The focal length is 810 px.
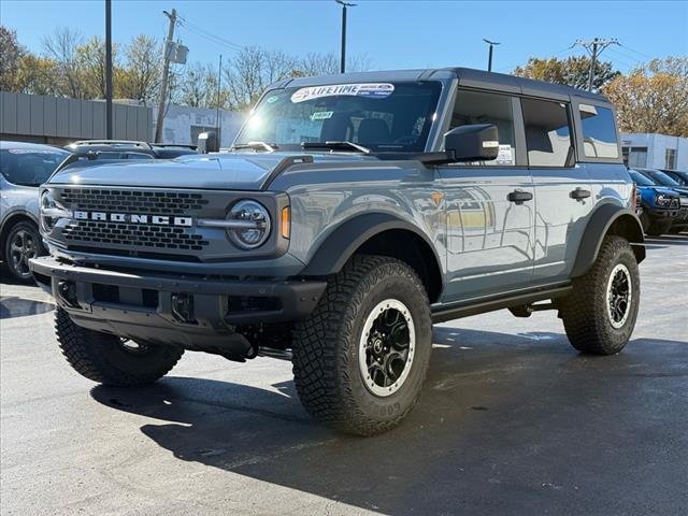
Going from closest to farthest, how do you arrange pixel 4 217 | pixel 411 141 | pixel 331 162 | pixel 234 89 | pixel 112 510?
pixel 112 510 → pixel 331 162 → pixel 411 141 → pixel 4 217 → pixel 234 89

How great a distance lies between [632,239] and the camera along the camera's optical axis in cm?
675

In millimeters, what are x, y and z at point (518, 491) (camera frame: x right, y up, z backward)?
(776, -1039, -3604)

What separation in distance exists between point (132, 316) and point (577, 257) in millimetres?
3489

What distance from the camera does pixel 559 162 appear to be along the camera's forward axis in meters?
5.94

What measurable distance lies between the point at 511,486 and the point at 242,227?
5.55ft

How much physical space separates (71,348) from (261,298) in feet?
5.77

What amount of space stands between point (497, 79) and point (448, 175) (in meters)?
1.11

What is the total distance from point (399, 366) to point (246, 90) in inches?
2217

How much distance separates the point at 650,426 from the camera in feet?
15.1

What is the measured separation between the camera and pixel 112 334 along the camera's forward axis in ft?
15.5

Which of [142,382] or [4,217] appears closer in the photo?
[142,382]

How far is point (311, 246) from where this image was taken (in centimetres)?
386

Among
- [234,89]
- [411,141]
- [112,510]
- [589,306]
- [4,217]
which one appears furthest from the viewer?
[234,89]

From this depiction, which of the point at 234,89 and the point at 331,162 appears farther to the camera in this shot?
the point at 234,89

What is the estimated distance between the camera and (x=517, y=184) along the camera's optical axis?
5.30m

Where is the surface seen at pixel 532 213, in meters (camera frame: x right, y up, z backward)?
(1.27, 0.30, -5.45)

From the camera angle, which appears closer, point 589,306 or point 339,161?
point 339,161

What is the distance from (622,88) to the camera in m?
61.7

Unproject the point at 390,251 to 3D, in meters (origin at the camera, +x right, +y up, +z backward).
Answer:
(0.27, 0.04, -4.61)

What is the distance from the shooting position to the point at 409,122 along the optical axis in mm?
4934

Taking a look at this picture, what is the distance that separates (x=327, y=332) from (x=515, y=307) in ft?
9.37

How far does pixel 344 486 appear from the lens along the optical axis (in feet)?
12.0
